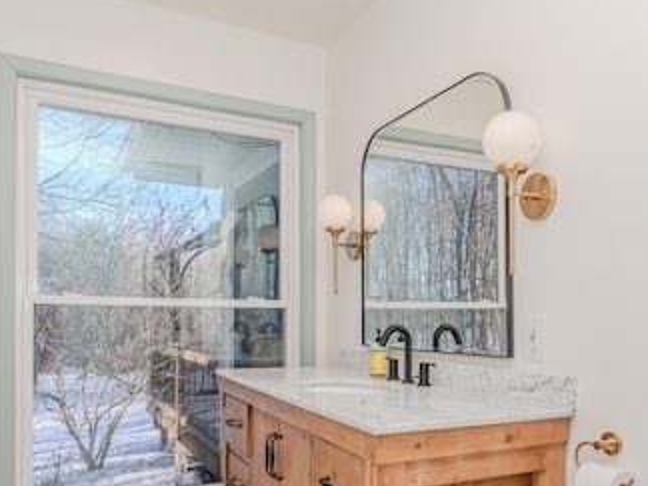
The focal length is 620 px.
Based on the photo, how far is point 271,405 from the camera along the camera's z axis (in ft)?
6.64

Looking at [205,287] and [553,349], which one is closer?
[553,349]

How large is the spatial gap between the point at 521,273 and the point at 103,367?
74.9 inches

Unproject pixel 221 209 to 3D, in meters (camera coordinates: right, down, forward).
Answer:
(-0.46, -0.15, 3.07)

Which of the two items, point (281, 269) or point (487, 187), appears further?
point (281, 269)

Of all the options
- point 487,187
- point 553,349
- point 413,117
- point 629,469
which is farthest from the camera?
point 413,117

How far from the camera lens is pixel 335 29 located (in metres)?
3.08

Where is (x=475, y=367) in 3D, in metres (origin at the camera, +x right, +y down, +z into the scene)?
(0.49, 0.40, 1.94)

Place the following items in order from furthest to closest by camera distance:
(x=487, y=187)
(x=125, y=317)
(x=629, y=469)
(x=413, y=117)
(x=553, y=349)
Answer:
(x=125, y=317) > (x=413, y=117) > (x=487, y=187) > (x=553, y=349) > (x=629, y=469)

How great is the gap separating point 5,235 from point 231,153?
1002 millimetres

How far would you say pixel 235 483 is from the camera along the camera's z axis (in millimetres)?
2450

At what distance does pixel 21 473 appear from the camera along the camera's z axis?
8.74 feet

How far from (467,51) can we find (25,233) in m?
1.91

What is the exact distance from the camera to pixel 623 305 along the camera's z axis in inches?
55.9

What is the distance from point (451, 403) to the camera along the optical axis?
1.69 metres

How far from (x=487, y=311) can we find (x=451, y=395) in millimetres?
285

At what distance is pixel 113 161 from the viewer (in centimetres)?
293

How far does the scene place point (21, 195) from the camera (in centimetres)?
277

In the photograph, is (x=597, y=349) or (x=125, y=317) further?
(x=125, y=317)

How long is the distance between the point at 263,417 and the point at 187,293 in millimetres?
1001

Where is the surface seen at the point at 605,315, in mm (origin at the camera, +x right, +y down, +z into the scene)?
(704, 180, 1470)

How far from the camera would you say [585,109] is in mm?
1587

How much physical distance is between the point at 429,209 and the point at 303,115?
1.21 meters
